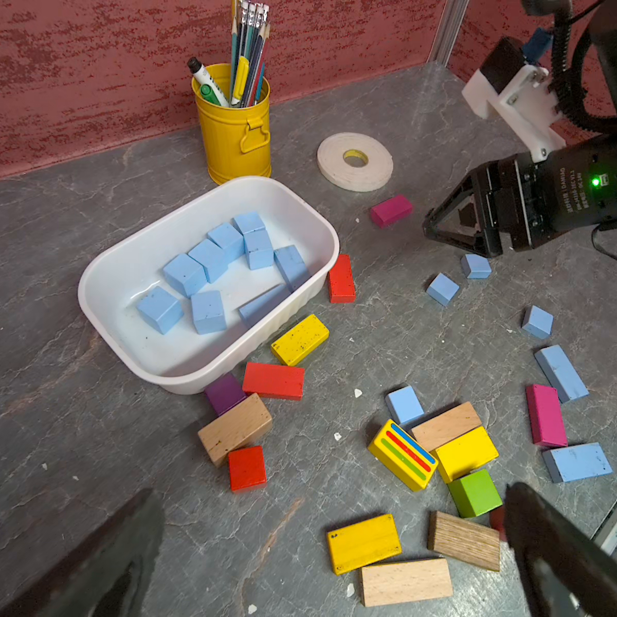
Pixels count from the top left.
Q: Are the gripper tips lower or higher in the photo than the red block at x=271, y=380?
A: Lower
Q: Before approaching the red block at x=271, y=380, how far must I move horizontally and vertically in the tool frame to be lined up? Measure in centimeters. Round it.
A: Left by 6 cm, down by 13 cm
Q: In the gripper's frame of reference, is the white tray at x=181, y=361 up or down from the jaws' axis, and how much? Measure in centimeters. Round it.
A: Down by 12 cm
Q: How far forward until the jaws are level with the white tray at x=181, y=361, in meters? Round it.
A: 0.23 m
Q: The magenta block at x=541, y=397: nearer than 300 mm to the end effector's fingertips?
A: No
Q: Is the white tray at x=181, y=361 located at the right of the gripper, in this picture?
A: No
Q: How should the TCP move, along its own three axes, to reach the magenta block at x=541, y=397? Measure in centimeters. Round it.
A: Right by 23 cm, down by 17 cm, forward by 24 cm
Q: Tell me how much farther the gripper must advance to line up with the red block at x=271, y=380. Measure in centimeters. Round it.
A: 22 cm
